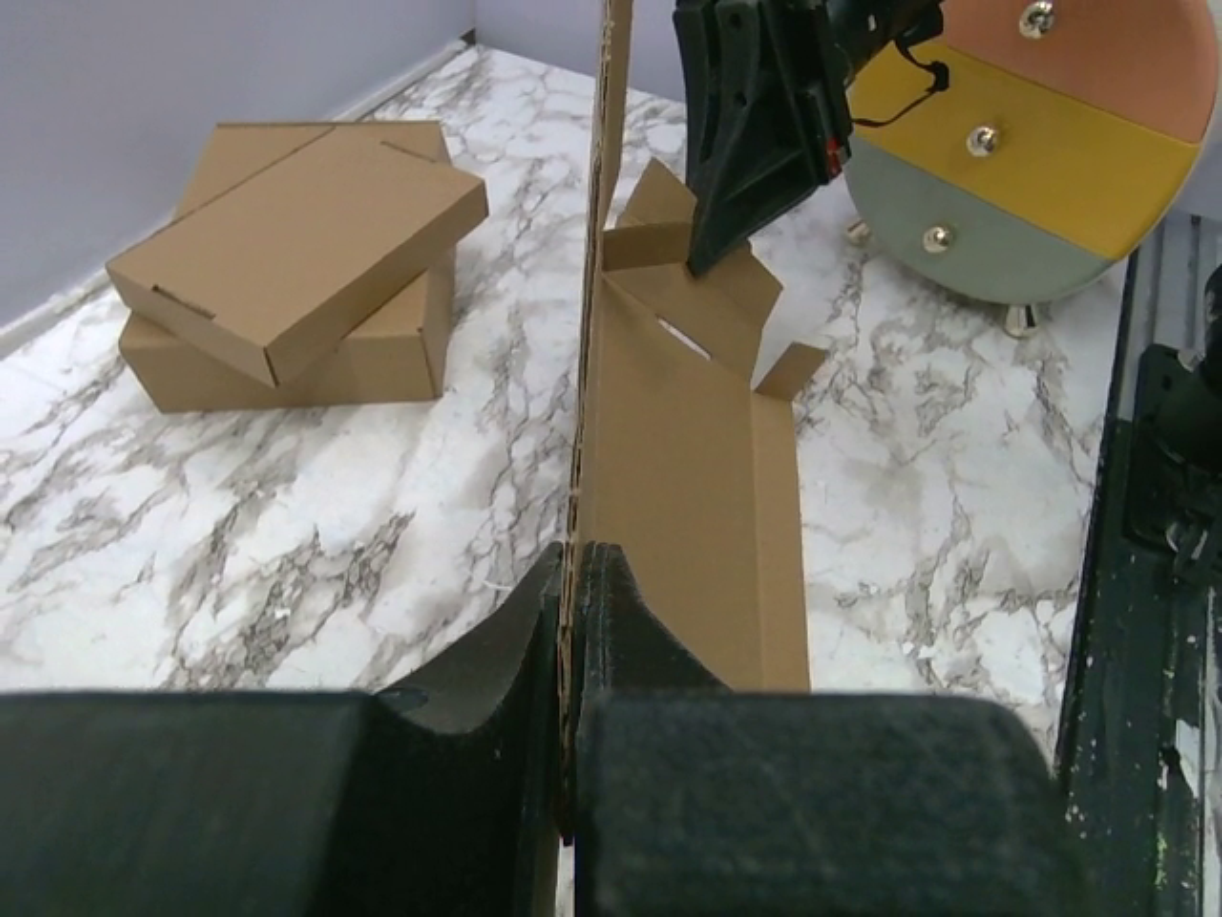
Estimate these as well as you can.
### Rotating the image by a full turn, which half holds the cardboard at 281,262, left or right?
left

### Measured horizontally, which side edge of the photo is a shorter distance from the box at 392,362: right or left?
left

